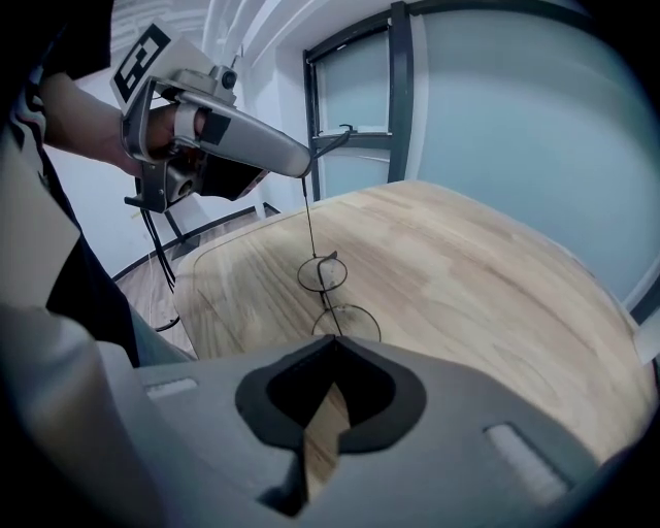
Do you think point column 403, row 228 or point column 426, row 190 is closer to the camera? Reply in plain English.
The nearer one is point column 403, row 228.
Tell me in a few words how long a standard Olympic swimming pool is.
50 metres
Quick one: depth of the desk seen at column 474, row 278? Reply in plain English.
149 mm, roughly.
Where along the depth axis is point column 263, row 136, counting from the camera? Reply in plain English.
I'd estimate 83 mm.
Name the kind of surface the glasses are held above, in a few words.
A light wooden tabletop
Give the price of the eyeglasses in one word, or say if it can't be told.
Unknown
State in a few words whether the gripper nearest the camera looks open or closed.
Closed, or nearly so
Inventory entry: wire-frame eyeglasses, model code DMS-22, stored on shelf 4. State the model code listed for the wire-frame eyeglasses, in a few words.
DMS-22
